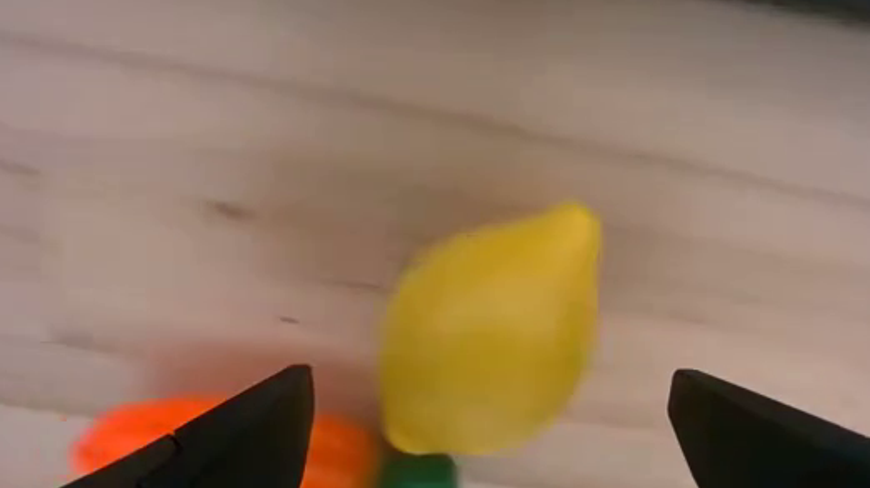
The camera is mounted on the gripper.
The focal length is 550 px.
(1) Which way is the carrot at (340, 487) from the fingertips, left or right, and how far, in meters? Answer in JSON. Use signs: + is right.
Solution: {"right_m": -0.032}
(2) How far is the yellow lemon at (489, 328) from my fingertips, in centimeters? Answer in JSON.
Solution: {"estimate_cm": 1.4}
